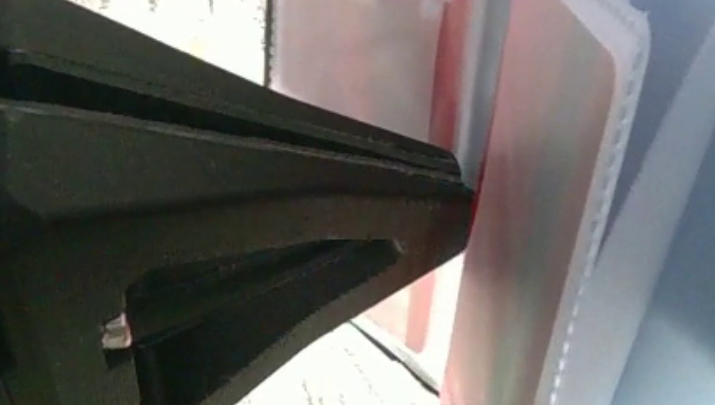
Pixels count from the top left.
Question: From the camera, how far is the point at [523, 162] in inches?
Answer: 3.9

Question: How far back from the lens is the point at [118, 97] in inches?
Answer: 4.1

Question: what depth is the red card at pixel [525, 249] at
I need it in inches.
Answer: 3.7

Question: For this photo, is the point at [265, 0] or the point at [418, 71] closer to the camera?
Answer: point at [418, 71]

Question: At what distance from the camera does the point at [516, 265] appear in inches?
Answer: 3.9

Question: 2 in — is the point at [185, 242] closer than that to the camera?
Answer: no

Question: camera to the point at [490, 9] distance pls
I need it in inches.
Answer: 4.9

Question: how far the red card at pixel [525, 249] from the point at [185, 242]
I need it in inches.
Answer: 1.7

